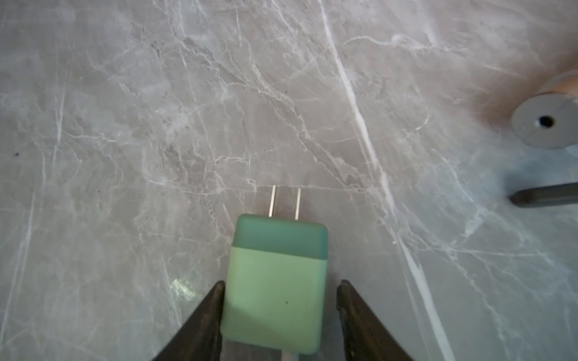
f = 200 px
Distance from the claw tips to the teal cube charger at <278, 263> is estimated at two centimetres.
